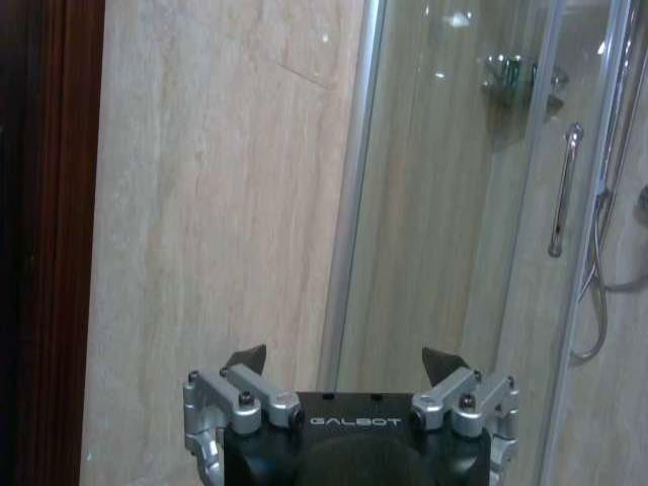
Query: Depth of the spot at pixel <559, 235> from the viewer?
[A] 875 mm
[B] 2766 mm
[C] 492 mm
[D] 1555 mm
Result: C
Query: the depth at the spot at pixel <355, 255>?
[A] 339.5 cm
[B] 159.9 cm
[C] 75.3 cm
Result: C
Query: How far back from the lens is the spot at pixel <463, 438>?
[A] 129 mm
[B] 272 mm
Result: A
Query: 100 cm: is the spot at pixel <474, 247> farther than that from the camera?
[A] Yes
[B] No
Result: B
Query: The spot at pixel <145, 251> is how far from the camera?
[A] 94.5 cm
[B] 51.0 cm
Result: B
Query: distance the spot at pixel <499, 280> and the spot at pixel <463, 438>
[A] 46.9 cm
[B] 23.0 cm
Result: A
